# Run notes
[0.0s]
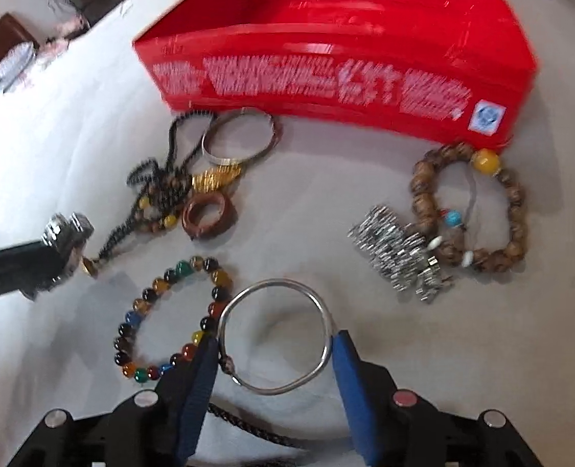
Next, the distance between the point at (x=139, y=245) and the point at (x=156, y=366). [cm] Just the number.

7

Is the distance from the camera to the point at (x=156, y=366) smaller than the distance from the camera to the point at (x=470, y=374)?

No

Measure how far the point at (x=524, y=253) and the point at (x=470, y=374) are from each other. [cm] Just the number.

7

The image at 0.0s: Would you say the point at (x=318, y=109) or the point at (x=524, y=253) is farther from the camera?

point at (x=318, y=109)

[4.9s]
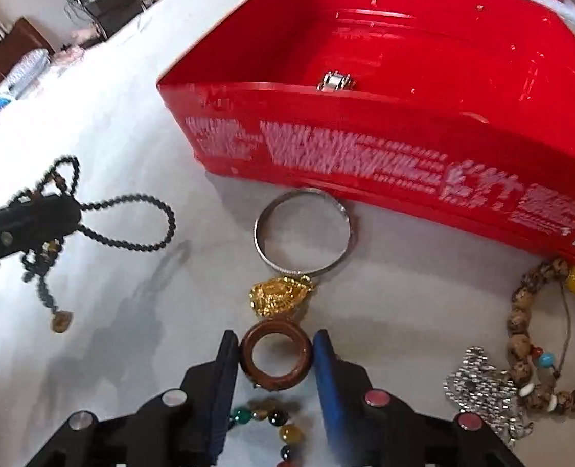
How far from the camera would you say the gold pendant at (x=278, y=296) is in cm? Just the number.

13

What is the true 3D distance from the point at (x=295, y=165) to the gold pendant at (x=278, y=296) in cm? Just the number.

6

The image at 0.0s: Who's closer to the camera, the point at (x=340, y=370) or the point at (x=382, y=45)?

point at (x=340, y=370)

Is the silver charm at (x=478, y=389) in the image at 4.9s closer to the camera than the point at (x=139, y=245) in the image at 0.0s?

Yes

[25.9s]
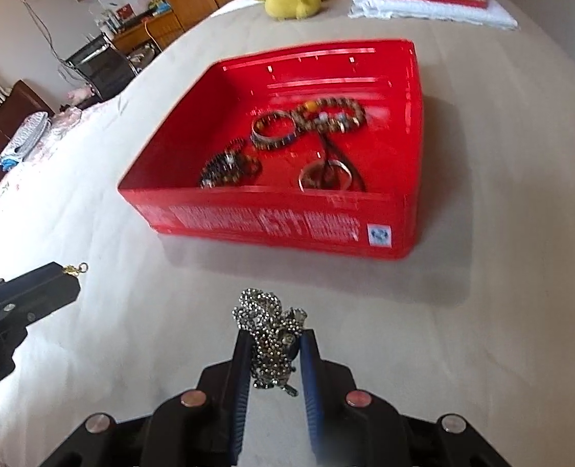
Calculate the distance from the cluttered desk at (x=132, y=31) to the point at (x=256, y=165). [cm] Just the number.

266

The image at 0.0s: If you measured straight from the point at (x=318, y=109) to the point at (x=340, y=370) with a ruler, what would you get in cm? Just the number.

15

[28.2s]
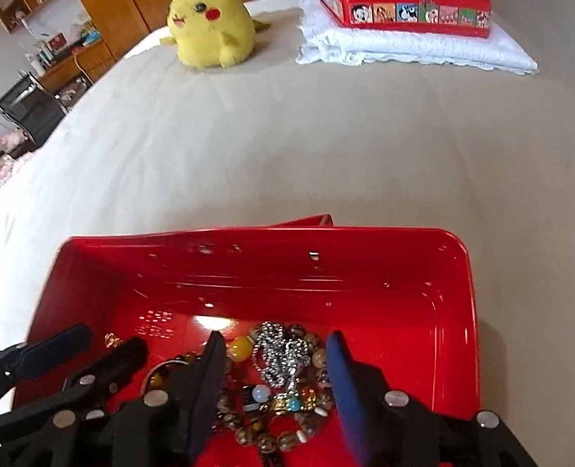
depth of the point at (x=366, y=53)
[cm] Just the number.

35

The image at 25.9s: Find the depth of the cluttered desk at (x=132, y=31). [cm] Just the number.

199

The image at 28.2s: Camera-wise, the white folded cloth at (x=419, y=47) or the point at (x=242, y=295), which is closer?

point at (x=242, y=295)

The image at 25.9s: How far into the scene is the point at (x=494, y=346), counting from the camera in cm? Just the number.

16

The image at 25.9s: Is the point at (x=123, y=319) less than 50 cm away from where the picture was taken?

Yes

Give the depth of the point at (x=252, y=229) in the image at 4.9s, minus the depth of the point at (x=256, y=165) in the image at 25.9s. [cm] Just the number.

-15

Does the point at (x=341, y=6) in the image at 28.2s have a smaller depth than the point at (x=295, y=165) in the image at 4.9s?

No

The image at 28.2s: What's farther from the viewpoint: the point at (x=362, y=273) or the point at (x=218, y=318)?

point at (x=218, y=318)

